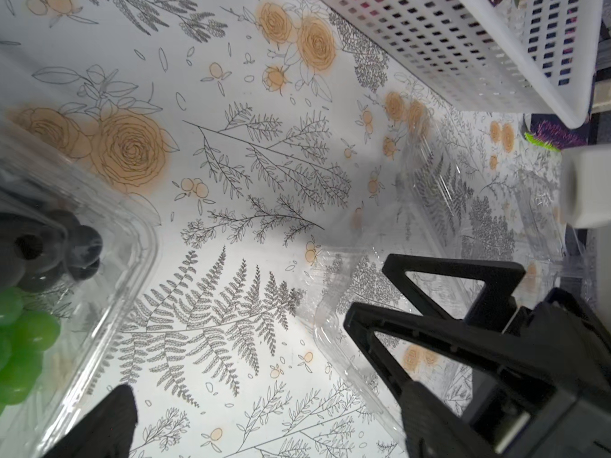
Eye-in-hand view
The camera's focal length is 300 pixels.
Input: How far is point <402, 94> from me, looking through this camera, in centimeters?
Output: About 32.8cm.
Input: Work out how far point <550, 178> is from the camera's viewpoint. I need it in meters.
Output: About 0.589m.
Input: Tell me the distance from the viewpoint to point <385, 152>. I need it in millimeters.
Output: About 313mm.
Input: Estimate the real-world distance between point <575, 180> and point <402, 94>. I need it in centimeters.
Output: About 20.6cm.
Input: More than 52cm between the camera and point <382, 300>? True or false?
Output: False.
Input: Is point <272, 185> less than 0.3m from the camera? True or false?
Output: True.
